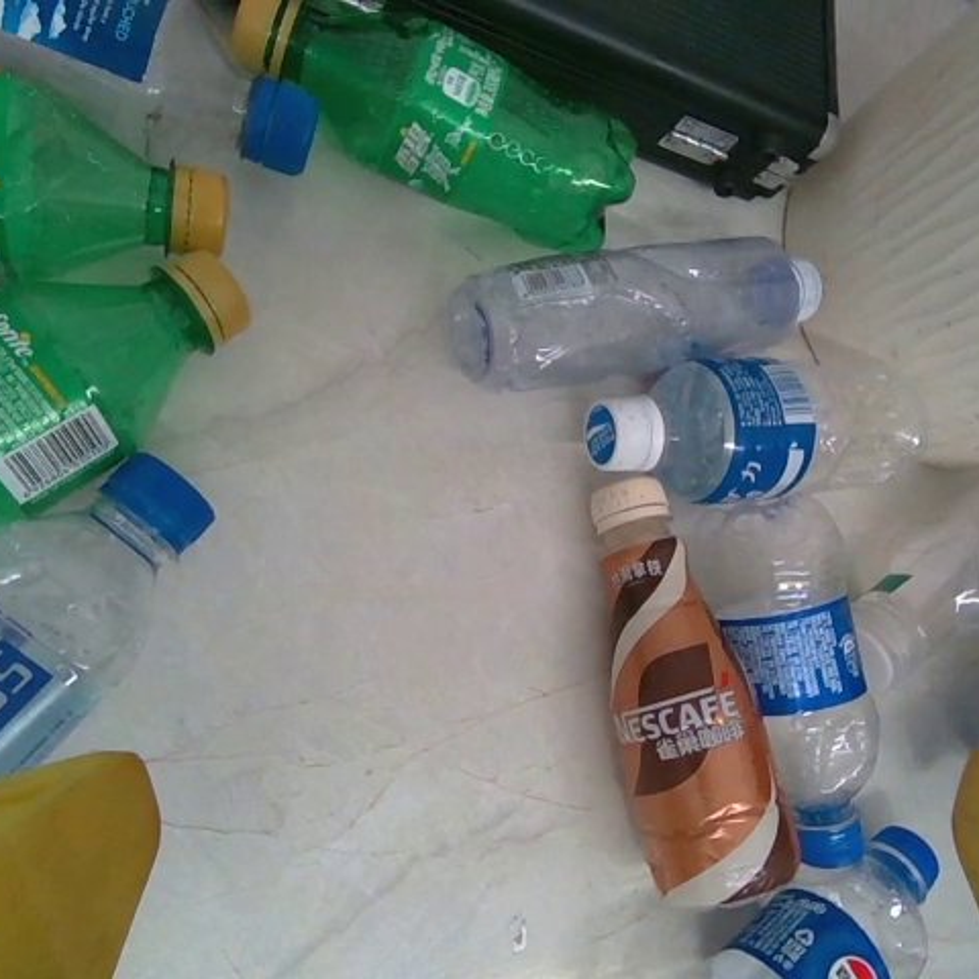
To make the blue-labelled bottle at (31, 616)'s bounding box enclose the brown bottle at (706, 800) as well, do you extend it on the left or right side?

Right.

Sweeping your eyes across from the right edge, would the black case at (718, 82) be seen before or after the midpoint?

Before.

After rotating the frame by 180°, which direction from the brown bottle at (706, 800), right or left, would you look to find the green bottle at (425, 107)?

Right.

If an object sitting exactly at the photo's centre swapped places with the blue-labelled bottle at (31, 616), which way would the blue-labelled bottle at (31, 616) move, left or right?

Right.

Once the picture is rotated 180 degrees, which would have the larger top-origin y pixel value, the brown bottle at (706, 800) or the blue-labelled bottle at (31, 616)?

The blue-labelled bottle.

